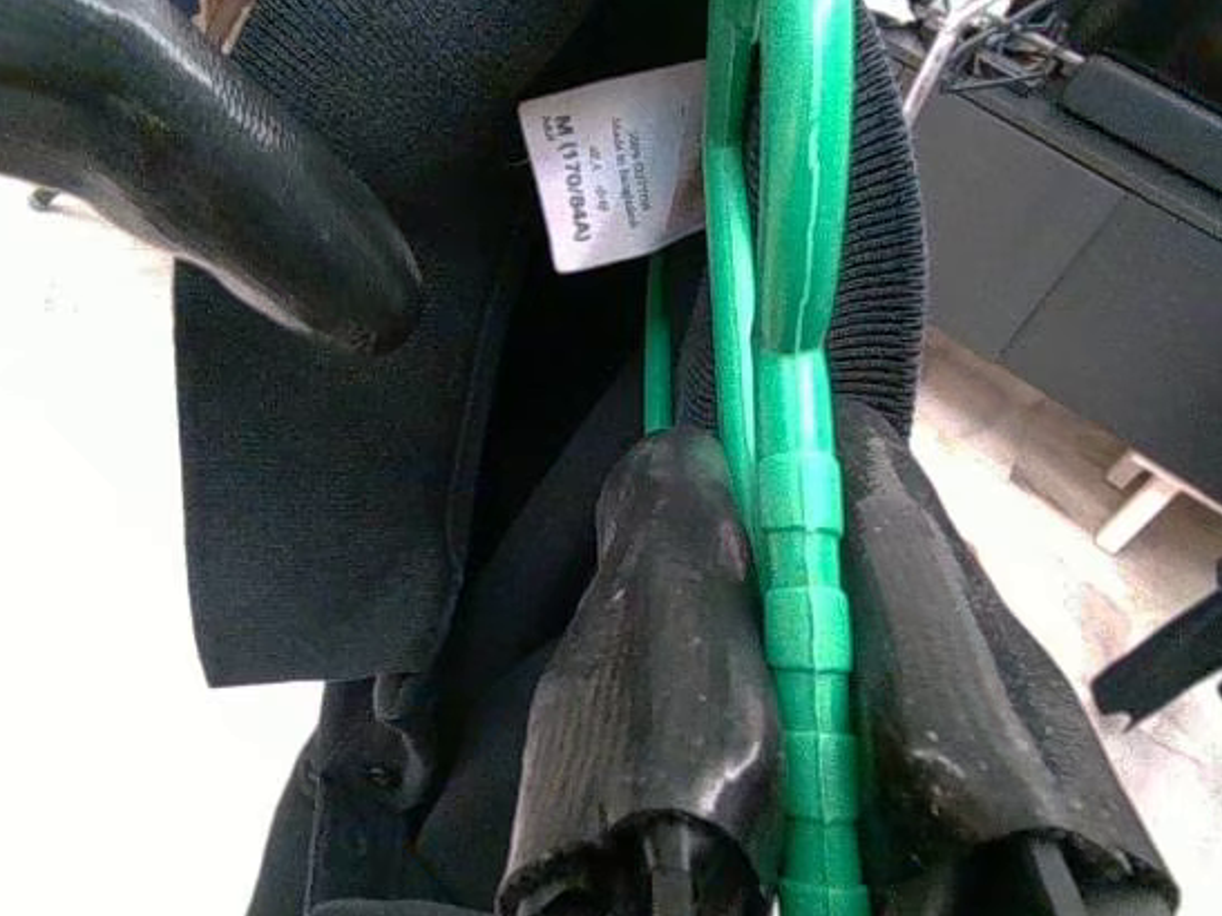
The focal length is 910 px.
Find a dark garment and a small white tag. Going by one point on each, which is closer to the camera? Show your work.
Dark garment: at (351, 459), depth ≈ 15.6 cm
Small white tag: at (613, 166), depth ≈ 12.4 cm
Comparison: 12.4 < 15.6
Closer to the camera: small white tag
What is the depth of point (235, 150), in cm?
9.2
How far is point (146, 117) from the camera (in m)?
0.09
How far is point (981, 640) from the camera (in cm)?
6.2
